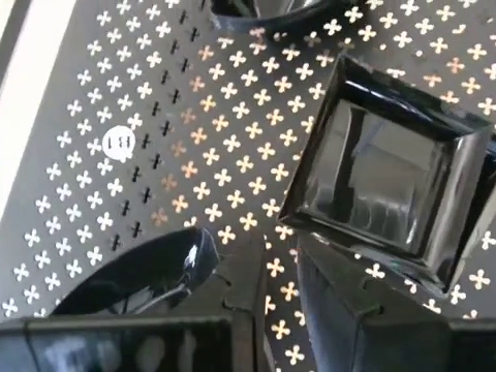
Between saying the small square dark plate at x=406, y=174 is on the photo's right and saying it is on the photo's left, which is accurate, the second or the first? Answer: the first
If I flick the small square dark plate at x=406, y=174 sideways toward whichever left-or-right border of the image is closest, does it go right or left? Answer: right
